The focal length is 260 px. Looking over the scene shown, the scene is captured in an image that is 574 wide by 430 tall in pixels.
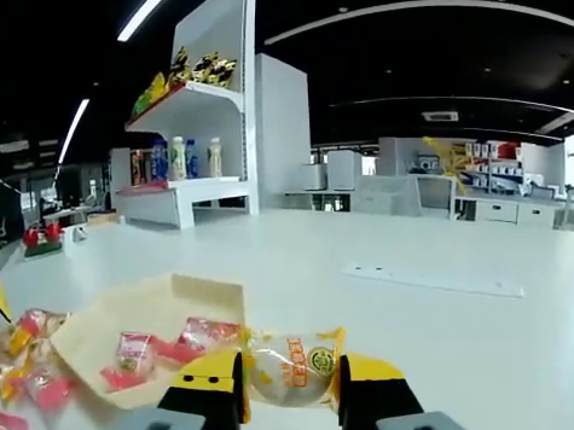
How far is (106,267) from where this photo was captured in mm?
431

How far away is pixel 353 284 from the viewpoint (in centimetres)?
33.5

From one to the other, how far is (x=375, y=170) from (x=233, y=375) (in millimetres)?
5920

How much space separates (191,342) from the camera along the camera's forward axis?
17.3 centimetres

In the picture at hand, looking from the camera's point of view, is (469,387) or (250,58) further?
(250,58)

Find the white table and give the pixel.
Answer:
(474, 341)

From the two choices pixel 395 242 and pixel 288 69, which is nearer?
pixel 395 242

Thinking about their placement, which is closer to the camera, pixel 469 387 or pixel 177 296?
pixel 469 387

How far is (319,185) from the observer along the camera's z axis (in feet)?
8.514

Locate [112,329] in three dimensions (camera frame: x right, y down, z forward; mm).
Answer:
(-192, 121, 212)

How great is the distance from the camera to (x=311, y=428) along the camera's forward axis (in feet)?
0.383

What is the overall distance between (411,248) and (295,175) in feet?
8.907

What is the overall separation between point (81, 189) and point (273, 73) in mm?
5016

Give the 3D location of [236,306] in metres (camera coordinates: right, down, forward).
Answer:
(-0.054, 0.096, 0.256)

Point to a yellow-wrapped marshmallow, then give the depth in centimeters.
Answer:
(290, 369), 8.7 centimeters

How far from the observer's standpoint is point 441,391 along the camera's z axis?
126 millimetres

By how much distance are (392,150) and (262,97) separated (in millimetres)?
3603

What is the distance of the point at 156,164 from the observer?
3.399ft

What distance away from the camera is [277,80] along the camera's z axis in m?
2.907
